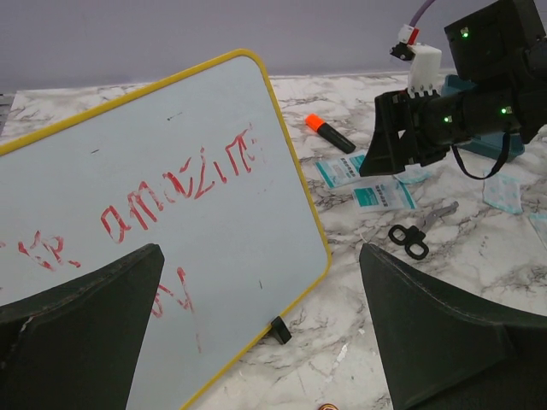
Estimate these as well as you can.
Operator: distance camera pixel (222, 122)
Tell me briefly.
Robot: The camera is separated from pixel (222, 122) by 309 mm.
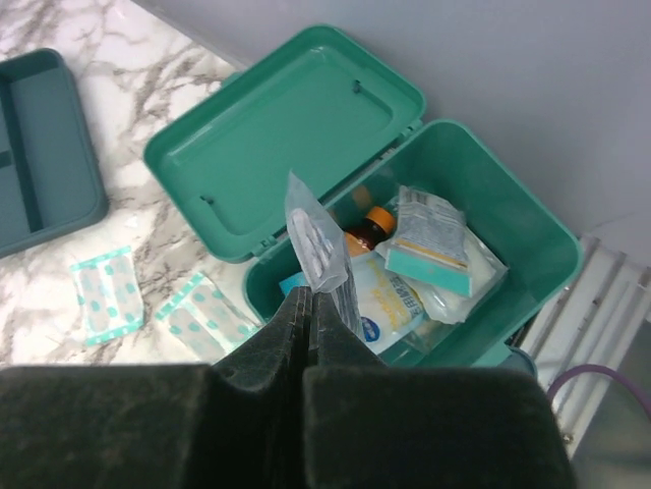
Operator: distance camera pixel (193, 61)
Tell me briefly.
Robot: The camera is separated from pixel (193, 61) by 469 mm.
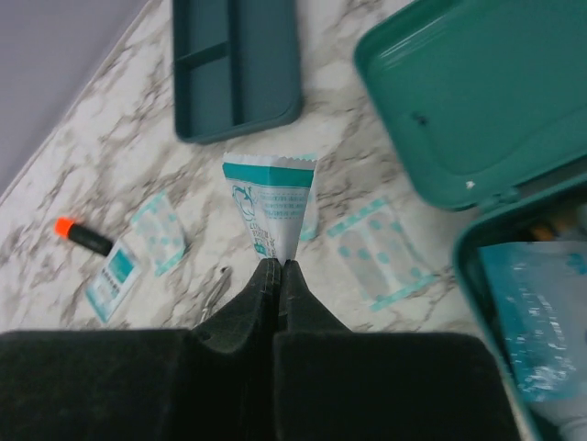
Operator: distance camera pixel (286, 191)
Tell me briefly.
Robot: The camera is separated from pixel (286, 191) by 142 mm.
